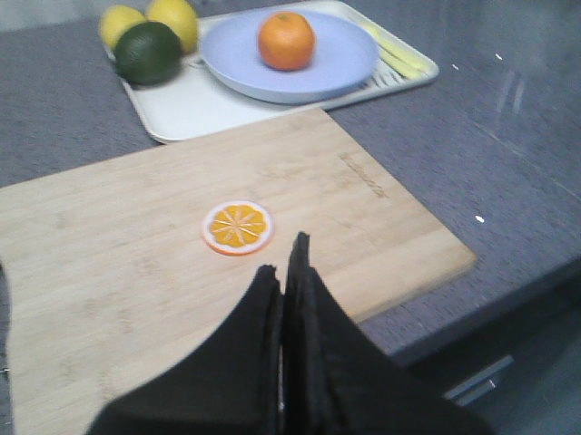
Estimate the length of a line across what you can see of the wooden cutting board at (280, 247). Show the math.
True size ≈ 32.4 cm
Edge pixels: (11, 319), (426, 209)
Apparent size = √((426 - 11)² + (319 - 209)²) = 429 px
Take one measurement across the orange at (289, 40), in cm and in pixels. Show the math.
True size ≈ 7.0 cm
Edge pixels: (258, 40), (315, 40)
Apparent size = 315 - 258 = 57 px
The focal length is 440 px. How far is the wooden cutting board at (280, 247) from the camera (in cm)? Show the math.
Depth = focal length · true size / apparent size = 440 · 32.4 / 429 = 33.2 cm
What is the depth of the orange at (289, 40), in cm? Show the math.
Depth = focal length · true size / apparent size = 440 · 7.0 / 57 = 54.0 cm
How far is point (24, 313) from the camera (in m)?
0.301
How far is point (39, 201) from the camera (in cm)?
37.6
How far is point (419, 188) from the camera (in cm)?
42.4
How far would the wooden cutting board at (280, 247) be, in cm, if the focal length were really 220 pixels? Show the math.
Depth = focal length · true size / apparent size = 220 · 32.4 / 429 = 16.6 cm
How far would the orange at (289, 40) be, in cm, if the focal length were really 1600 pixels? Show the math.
Depth = focal length · true size / apparent size = 1600 · 7.0 / 57 = 196.5 cm
